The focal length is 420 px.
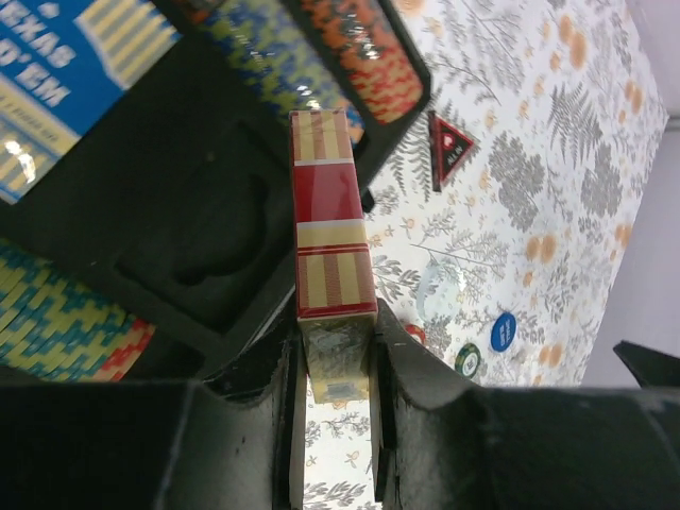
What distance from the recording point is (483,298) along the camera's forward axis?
461mm

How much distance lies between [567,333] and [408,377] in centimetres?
64.1

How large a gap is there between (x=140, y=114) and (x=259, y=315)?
11.3 centimetres

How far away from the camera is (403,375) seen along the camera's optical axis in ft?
0.268

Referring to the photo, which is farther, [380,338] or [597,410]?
[380,338]

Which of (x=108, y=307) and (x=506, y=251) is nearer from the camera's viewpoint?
(x=108, y=307)

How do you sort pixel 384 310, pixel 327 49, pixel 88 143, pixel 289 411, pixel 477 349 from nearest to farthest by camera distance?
pixel 289 411
pixel 384 310
pixel 88 143
pixel 327 49
pixel 477 349

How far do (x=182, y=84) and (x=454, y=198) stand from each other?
10.94 inches

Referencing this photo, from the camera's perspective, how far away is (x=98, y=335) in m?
0.165

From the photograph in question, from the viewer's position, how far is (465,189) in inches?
15.92

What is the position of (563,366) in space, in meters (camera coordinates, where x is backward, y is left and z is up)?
(-0.640, -0.337, -0.170)

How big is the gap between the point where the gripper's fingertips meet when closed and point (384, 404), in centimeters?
5.3

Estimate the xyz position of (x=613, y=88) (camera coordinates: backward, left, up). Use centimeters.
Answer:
(-56.8, -36.8, 23.1)

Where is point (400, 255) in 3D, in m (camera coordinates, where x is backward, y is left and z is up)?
(-0.364, -0.047, 0.001)

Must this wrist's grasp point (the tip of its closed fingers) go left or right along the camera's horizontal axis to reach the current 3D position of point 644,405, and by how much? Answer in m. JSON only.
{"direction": "right", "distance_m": 0.026}

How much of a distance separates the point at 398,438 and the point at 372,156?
201mm

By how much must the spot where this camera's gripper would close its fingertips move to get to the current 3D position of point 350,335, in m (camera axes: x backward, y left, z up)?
(0.027, -0.003, -0.003)

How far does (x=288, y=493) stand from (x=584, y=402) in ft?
0.240

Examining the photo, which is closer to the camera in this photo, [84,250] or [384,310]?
[384,310]

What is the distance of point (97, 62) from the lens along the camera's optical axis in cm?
15.4

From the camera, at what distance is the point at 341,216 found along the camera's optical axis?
0.428ft

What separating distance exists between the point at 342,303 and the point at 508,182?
1.271 ft

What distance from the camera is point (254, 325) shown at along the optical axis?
0.225 m

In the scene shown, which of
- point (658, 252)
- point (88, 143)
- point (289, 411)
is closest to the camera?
point (289, 411)

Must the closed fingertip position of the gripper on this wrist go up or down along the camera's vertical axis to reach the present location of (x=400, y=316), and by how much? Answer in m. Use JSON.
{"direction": "down", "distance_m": 0.035}

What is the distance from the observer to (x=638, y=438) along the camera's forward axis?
3.1 centimetres

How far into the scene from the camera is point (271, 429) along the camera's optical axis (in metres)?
0.069
